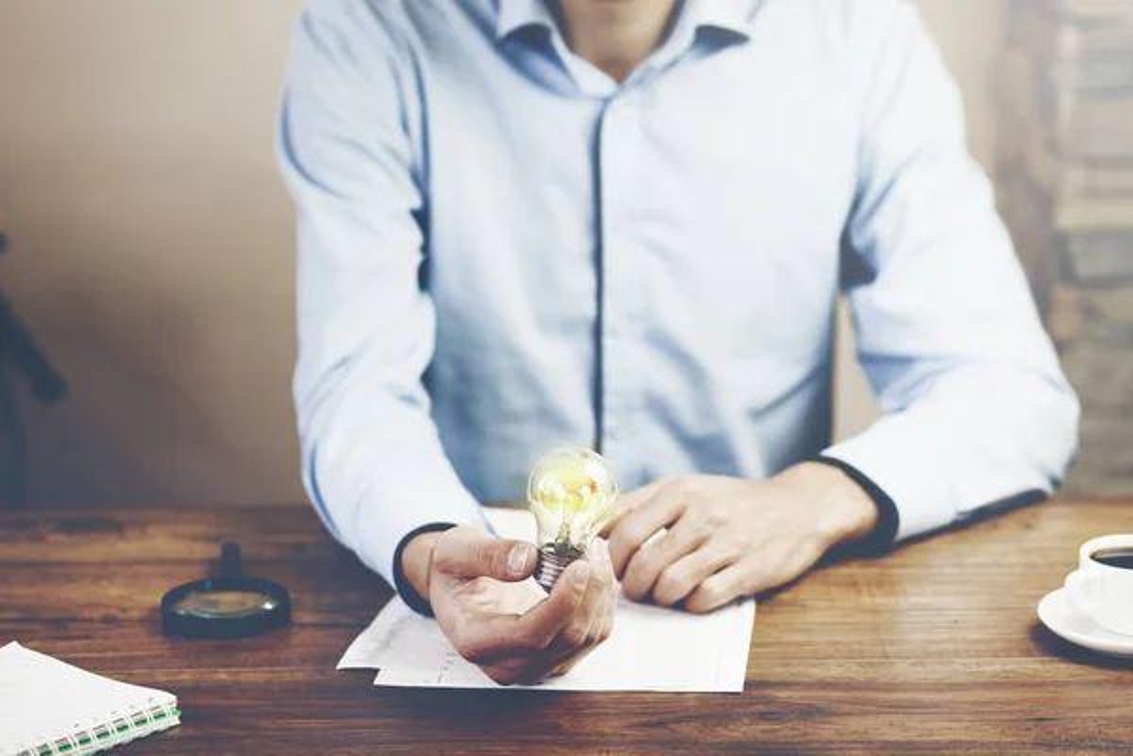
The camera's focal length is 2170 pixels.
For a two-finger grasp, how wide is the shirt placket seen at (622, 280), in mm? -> Just about 31 millimetres.
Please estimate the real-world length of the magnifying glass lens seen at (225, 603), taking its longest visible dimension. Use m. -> Roughly 0.073 metres.
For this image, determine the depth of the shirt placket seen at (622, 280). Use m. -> The camera is 1.973 metres from the shirt placket seen at (622, 280).
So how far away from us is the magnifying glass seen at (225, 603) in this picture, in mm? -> Its depth is about 1524 millimetres.
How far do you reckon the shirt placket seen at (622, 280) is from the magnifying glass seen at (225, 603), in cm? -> approx 58.8 centimetres
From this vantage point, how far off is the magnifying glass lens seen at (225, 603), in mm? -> It's about 1524 millimetres away.
